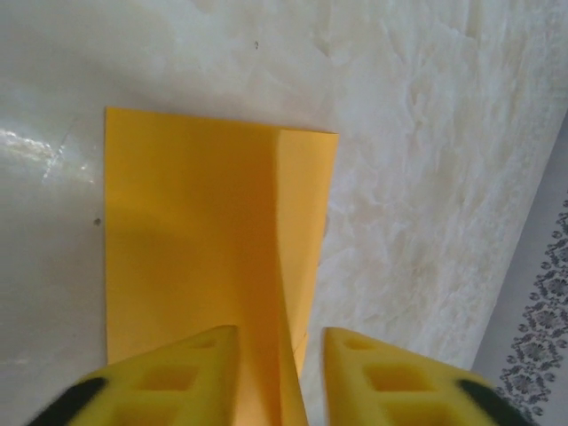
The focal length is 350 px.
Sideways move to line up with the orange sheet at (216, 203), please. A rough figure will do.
left: 2 centimeters

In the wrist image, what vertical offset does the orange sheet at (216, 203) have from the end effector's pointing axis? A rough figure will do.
up: 3 centimeters

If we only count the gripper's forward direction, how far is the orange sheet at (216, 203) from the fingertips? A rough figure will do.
approximately 3 centimeters

